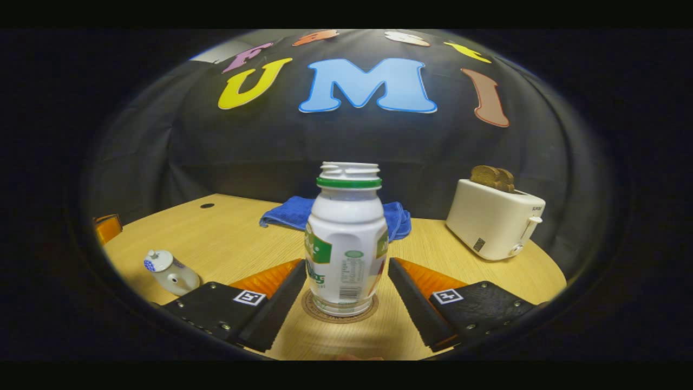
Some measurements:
> Is pixel (290, 323) further away from the camera than pixel (348, 245)?
Yes
> Is pixel (257, 170) further away from the camera than pixel (424, 206)?
Yes
> Is pixel (295, 176) further away from the camera than pixel (452, 136)?
Yes
> What depth would a depth sensor at the camera report for pixel (419, 199)? [centimeters] Tell me briefly.
I'd estimate 45.1 centimeters.
> Please give distance of pixel (419, 199) from pixel (452, 136). [centimeters] Tell me briefly.
Looks like 21.7 centimeters.
> For the log: distance between pixel (348, 245) and pixel (295, 176)? [centimeters] Tell me briefly.
I get 46.1 centimeters.
